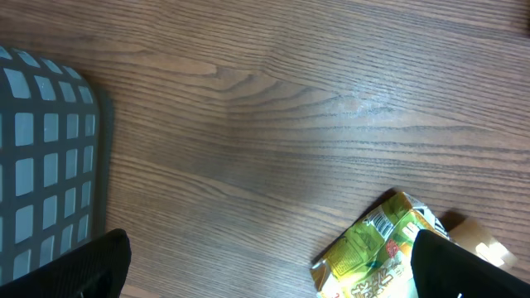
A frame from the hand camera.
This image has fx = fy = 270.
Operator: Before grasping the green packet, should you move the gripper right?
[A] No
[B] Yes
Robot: [B]
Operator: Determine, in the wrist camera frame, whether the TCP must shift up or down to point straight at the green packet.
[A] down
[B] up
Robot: [A]
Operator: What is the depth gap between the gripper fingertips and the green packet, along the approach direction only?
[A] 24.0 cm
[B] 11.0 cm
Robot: [B]
